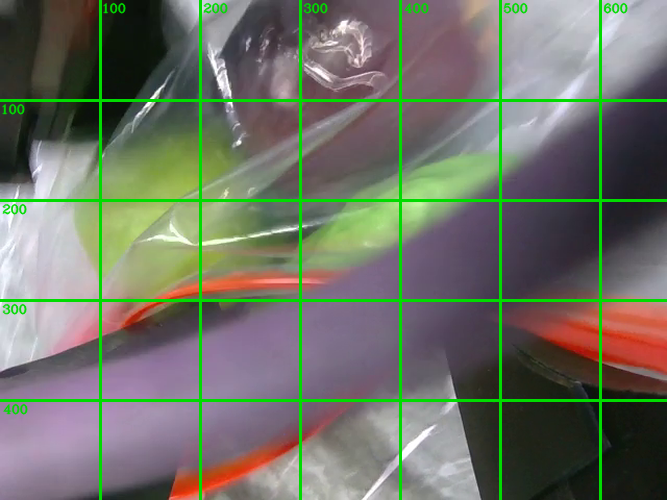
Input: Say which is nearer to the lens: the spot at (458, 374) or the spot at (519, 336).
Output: the spot at (519, 336)
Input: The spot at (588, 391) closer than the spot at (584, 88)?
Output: yes
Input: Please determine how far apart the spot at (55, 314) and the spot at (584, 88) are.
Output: 12.8 inches
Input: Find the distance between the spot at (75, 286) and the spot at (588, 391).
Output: 11.5 inches
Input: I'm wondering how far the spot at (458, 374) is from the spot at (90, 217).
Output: 9.2 inches
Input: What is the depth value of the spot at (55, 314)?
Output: 10.8 inches
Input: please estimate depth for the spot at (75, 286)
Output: 10.4 inches
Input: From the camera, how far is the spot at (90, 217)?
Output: 9.8 inches
